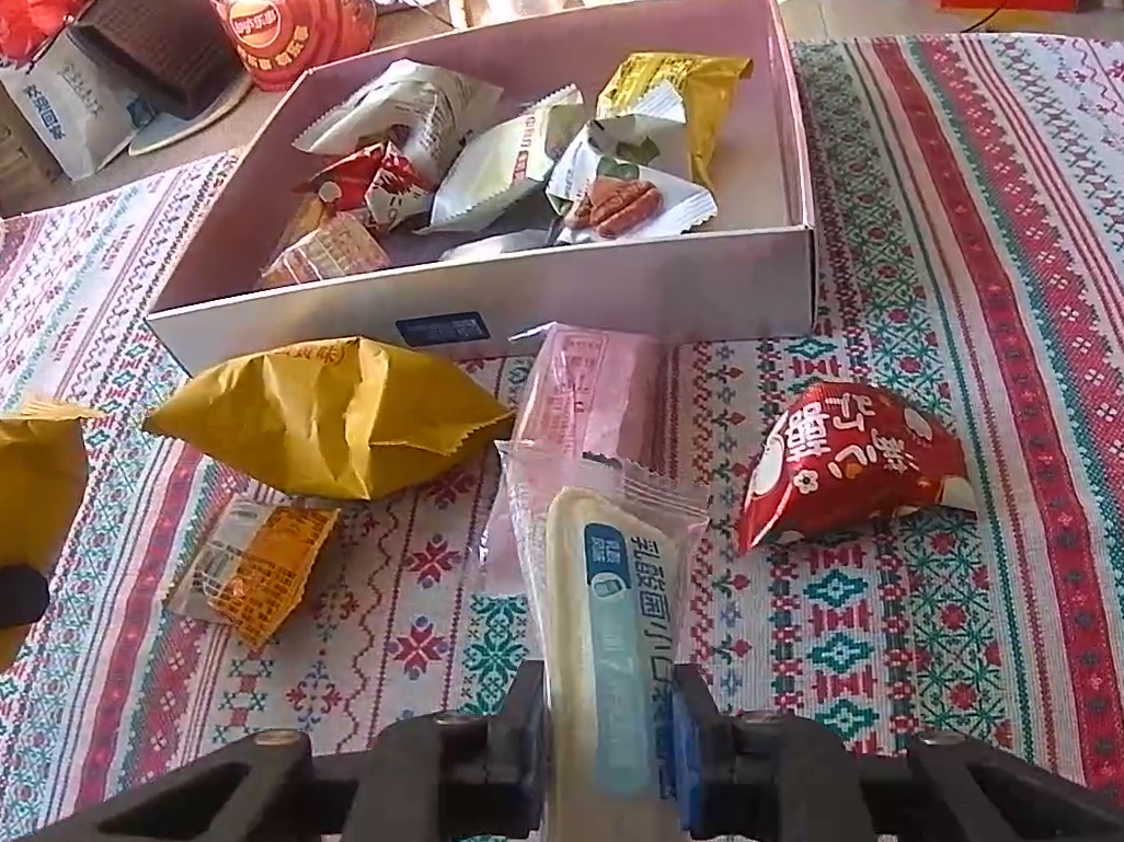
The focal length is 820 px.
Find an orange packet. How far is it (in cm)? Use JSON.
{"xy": [253, 573], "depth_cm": 23.5}
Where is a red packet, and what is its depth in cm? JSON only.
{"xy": [845, 469], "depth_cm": 19.6}
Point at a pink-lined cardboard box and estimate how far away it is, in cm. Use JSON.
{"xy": [505, 293], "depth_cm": 25.4}
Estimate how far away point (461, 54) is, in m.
0.369
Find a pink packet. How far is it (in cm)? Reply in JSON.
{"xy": [587, 387], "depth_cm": 23.3}
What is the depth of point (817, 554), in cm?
21.5
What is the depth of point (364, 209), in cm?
31.8
